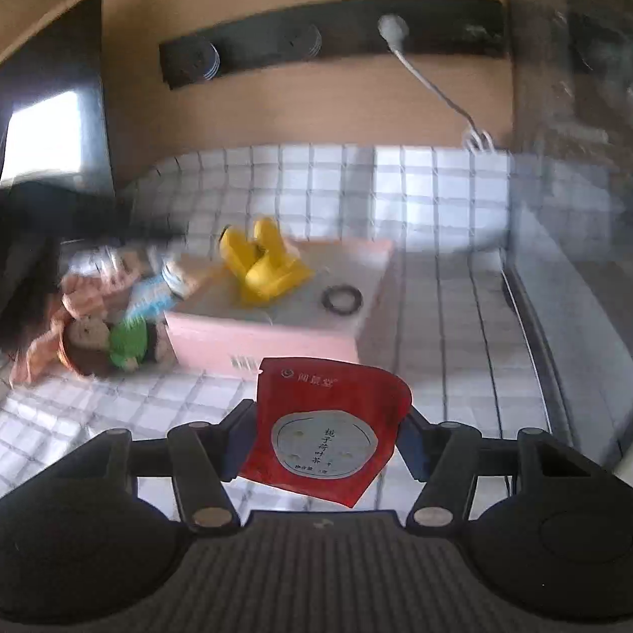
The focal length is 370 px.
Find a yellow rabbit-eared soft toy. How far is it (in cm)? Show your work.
Position in the image: (264, 269)
Edge pixels: (232, 274), (288, 242)
Span in pixels = sqrt((288 - 232)^2 + (274 - 242)^2) = 64 px
Actual span: about 7.2 cm
Distance from the camera = focal length * actual span / span in pixels = 370 * 7.2 / 64 = 41.6 cm
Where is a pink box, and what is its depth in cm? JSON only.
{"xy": [278, 334], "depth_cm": 31.7}
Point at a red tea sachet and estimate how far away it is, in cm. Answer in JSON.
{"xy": [325, 429], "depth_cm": 11.5}
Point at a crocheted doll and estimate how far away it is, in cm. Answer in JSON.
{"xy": [109, 342], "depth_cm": 37.2}
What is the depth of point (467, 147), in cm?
41.0
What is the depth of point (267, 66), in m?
0.425
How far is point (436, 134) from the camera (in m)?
0.427
